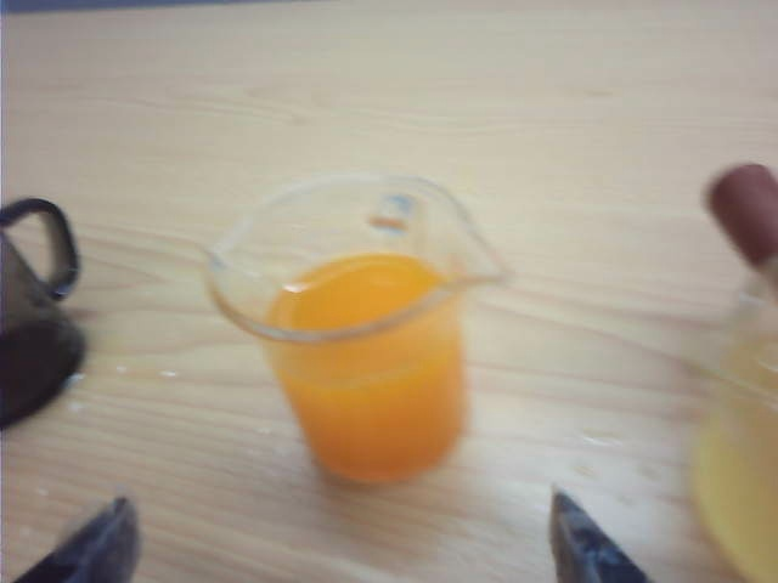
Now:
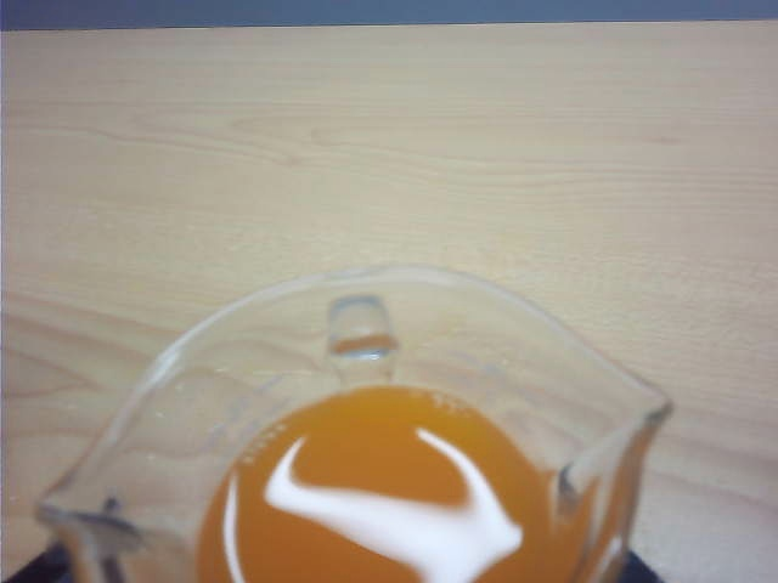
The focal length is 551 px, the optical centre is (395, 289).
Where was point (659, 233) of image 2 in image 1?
[575, 167]
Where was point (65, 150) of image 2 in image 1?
[113, 117]
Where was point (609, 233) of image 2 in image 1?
[538, 168]
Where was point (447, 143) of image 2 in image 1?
[423, 103]
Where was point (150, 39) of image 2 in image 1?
[171, 18]
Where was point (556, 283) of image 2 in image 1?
[492, 205]
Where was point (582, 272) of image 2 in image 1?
[513, 196]
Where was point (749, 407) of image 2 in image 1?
[607, 277]
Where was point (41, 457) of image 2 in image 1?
[132, 322]
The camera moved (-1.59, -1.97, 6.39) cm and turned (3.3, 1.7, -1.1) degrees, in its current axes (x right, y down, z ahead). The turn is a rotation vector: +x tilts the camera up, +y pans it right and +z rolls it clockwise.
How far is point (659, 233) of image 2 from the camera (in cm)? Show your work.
Same point in image 1: (575, 167)
Lens distortion: small
Without the rotation = (575, 167) rotated by (-3.3, -1.7, 1.1) degrees = (557, 204)
Shift in x = 557 - 659 = -102 px
Pixels from centre = 557 - 395 = 162 px
Depth = (focal length * move right - pixels from centre * move ahead) / shift = (551 * (-1.59) - 162 * 6.39) / (-102) = (-876.09 - 1035.18) / (-102) = -1911.27 / (-102) = 18.7 cm
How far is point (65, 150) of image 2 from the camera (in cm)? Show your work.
Same point in image 1: (113, 117)
Lens distortion: small
Without the rotation = (113, 117) rotated by (-3.3, -1.7, 1.1) degrees = (100, 143)
Shift in x = 100 - 65 = 35 px
Pixels from centre = 100 - 395 = -295 px
Depth = (focal length * move right - pixels from centre * move ahead) / shift = (551 * (-1.59) - (-295) * 6.39) / 35 = (-876.09 - (-1885.05)) / 35 = 1008.96 / 35 = 28.8 cm
